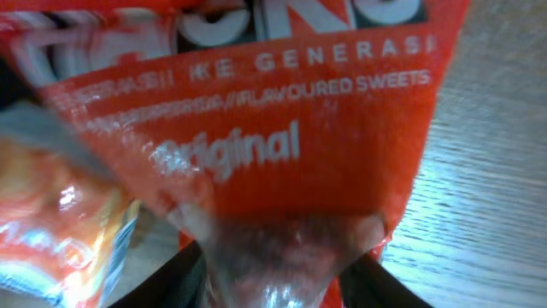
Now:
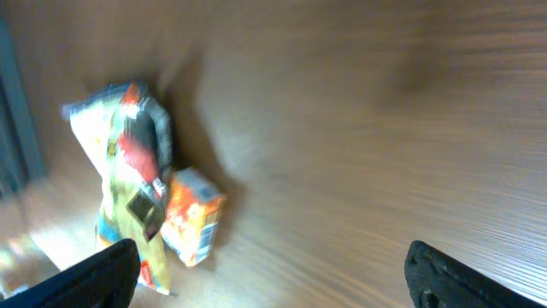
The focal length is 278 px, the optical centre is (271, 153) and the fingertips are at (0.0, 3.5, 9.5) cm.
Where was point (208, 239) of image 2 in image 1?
[125, 247]
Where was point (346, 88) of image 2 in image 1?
out of view
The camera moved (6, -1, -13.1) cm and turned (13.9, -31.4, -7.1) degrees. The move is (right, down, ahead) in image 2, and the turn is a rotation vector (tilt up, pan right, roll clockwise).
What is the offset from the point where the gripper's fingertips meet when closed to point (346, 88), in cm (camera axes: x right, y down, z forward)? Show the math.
Match in image 1: out of view, so can't triangulate
Depth ≈ 15.5 cm
Right of the camera = (x - centre x) × depth / focal length = (346 - 271) × 15.5 / 278 = 4.2 cm
Down from the camera = (y - centre y) × depth / focal length = (88 - 153) × 15.5 / 278 = -3.6 cm
From the fingertips = (right, down, depth) - fingertips = (4.2, -3.6, 15.5) - (0.0, 3.5, 9.5) = (4.2, -7.1, 6.0) cm
Between the fingers? no
